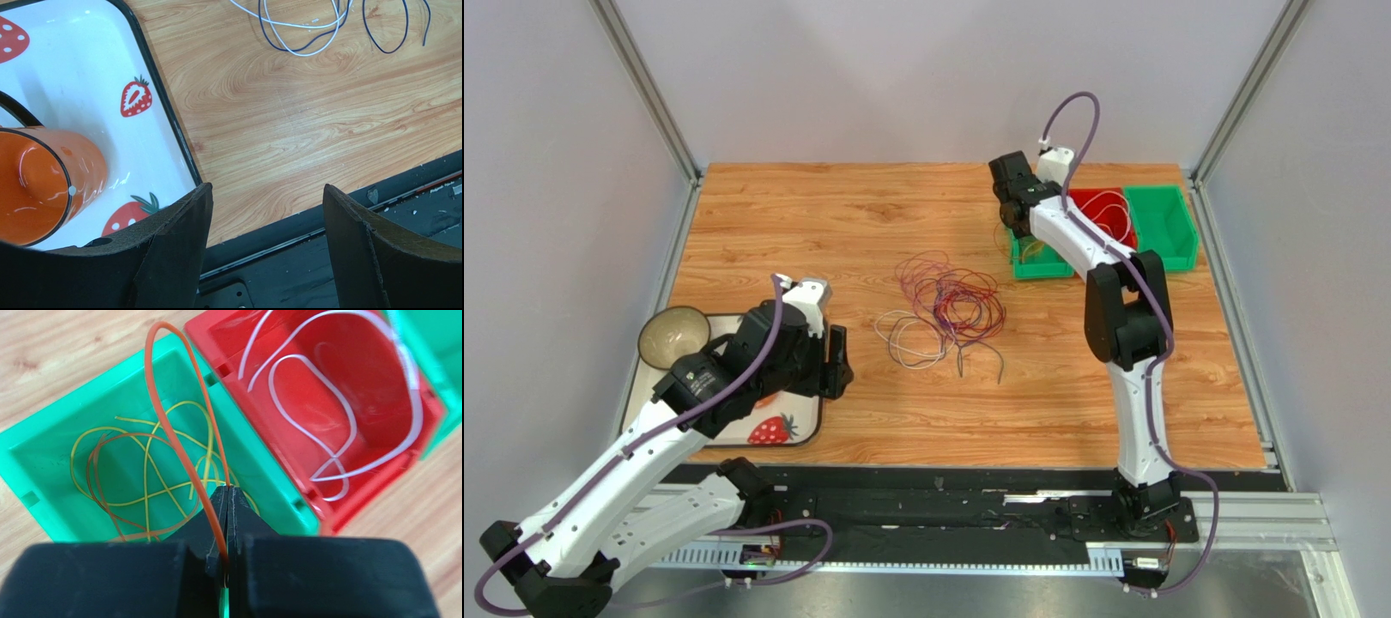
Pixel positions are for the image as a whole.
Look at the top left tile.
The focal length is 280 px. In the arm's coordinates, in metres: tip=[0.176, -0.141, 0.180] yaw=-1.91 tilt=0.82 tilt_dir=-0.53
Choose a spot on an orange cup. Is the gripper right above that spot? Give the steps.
Orange cup: pixel (36, 192)
Going straight down, the gripper lands at: (237, 161)
Offset right in the picture ~ -0.198 m
Offset up in the picture ~ -0.028 m
Picture right, in the arm's axes = (cos(yaw), sin(yaw)) = (cos(-1.91), sin(-1.91)) = (-0.333, -0.943)
Picture up, in the arm's axes = (-sin(yaw), cos(yaw)) = (0.943, -0.333)
Move = offset right * picture right + offset up * picture up = -0.198 * (-0.333, -0.943) + (-0.028) * (0.943, -0.333) = (0.040, 0.196) m
Goal = tip + move = (0.176, -0.141) + (0.040, 0.196) = (0.216, 0.055) m
Length of the move = sqrt(0.040**2 + 0.196**2) = 0.200 m
Lined up (within 0.02 m)? 0.200 >= 0.02, so no
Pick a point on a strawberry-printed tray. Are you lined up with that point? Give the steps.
Strawberry-printed tray: pixel (68, 70)
Going straight down, the gripper lands at: (237, 161)
Offset right in the picture ~ -0.167 m
Offset up in the picture ~ 0.091 m
Picture right, in the arm's axes = (cos(yaw), sin(yaw)) = (cos(-1.91), sin(-1.91)) = (-0.333, -0.943)
Picture up, in the arm's axes = (-sin(yaw), cos(yaw)) = (0.943, -0.333)
Move = offset right * picture right + offset up * picture up = -0.167 * (-0.333, -0.943) + 0.091 * (0.943, -0.333) = (0.141, 0.127) m
Goal = tip + move = (0.176, -0.141) + (0.141, 0.127) = (0.317, -0.014) m
Length of the move = sqrt(0.141**2 + 0.127**2) = 0.190 m
Lined up (within 0.02 m)? 0.190 >= 0.02, so no
